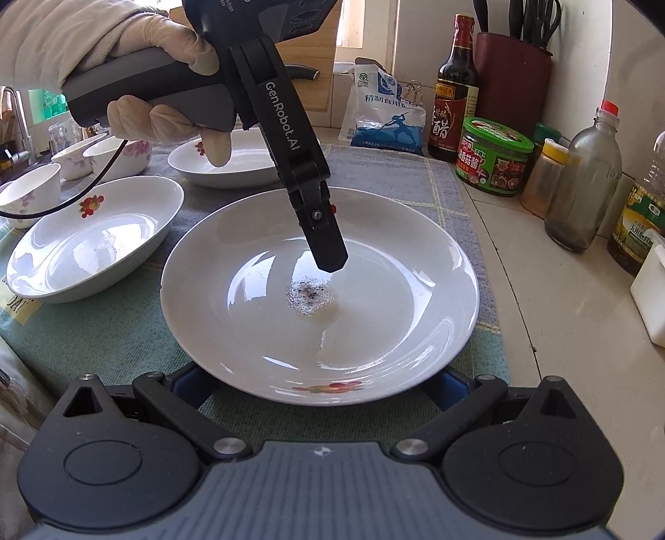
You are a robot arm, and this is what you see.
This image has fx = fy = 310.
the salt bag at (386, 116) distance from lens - 410 mm.
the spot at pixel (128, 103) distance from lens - 131 mm.
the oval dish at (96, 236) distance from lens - 234 mm.
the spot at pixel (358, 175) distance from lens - 346 mm.
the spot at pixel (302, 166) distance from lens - 115 mm.
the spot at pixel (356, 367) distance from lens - 140 mm.
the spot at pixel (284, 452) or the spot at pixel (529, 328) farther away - The spot at pixel (529, 328).
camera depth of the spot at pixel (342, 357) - 145 mm.
